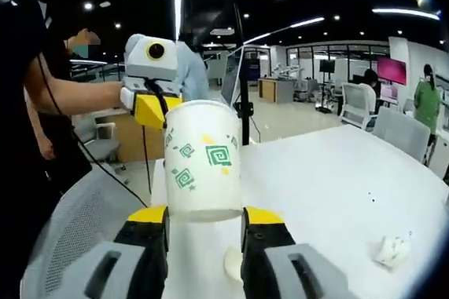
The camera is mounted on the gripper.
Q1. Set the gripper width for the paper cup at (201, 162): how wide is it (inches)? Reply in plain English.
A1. The paper cup at (201, 162) has a width of 2.1 in.

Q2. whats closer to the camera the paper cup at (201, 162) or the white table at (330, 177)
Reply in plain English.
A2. Of the two, the paper cup at (201, 162) and the white table at (330, 177), the one nearest the camera is the paper cup.

